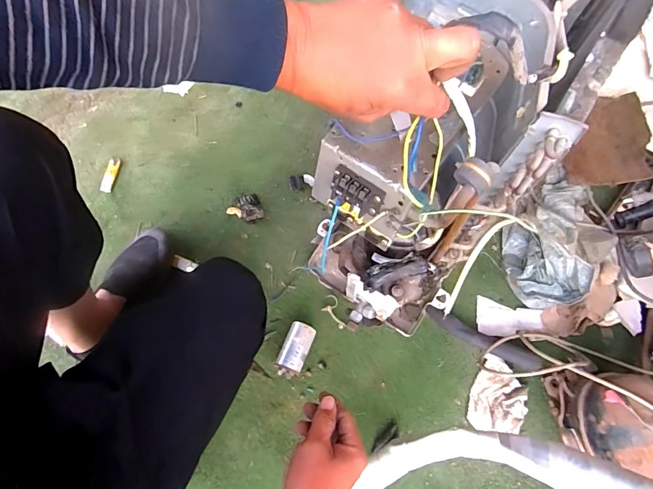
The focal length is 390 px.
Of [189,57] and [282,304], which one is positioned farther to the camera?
[282,304]

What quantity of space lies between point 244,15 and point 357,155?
0.605 ft

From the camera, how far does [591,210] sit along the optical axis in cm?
89.7

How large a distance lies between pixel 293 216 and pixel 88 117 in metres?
0.580

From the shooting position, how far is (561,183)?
87.4 cm

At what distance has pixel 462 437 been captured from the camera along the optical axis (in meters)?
0.506

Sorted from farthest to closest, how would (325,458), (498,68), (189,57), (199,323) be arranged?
(199,323)
(498,68)
(325,458)
(189,57)

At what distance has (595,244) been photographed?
789 millimetres

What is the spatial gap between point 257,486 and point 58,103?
997mm

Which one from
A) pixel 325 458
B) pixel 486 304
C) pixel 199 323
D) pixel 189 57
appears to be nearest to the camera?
pixel 189 57

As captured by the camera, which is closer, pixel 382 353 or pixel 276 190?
pixel 382 353

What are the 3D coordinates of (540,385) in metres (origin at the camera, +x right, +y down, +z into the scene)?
(0.417, 0.275, 0.761)

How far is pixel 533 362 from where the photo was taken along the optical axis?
0.739 m

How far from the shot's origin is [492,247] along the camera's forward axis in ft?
2.850

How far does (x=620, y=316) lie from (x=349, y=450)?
702mm

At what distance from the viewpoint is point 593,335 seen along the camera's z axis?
0.845 m

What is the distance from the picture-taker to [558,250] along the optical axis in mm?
778

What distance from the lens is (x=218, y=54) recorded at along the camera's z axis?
0.282 m

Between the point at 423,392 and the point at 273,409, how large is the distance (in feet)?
0.961

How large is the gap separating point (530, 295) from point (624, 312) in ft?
0.653

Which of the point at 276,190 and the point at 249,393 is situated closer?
the point at 249,393

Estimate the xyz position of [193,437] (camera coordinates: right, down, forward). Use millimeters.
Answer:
(-160, 233, 472)

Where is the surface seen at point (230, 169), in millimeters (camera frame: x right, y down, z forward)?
(-222, -173, 906)
